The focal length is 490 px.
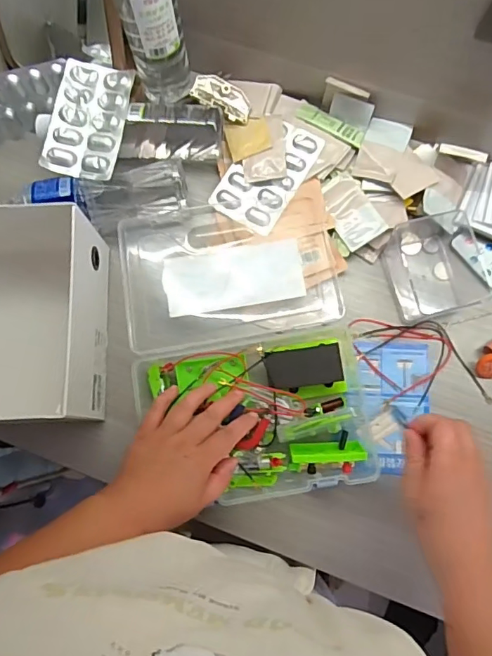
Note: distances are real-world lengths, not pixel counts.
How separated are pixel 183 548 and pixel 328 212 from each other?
38.3 cm

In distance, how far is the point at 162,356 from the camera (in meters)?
0.52

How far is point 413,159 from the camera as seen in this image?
0.57 meters

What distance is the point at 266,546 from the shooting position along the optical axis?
1.727ft

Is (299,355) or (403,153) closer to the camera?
(299,355)

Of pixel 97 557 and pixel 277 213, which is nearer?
pixel 97 557

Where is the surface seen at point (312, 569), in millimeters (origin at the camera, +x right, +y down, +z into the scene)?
(69, 251, 513)

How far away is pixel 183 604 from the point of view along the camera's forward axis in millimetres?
293

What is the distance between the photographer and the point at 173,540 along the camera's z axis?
0.39m

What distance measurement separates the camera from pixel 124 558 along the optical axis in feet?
1.08

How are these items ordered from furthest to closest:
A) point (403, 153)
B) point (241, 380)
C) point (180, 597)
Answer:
point (403, 153)
point (241, 380)
point (180, 597)

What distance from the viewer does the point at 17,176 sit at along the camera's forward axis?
63.1cm

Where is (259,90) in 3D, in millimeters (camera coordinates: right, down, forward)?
(16, -285, 593)

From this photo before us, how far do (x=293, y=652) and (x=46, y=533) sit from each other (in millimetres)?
222

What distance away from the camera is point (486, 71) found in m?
0.53

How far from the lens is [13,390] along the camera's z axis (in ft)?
2.42

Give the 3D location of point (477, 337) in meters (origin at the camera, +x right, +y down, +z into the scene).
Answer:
(0.257, 0.011, 0.549)

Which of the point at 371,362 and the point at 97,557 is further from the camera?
the point at 371,362

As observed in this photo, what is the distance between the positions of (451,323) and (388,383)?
0.10 m

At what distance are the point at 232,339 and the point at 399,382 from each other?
18.8 centimetres

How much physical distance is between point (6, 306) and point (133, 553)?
0.51 meters

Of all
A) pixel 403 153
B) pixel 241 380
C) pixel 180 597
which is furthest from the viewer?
pixel 403 153

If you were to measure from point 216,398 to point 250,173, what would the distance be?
0.26 meters
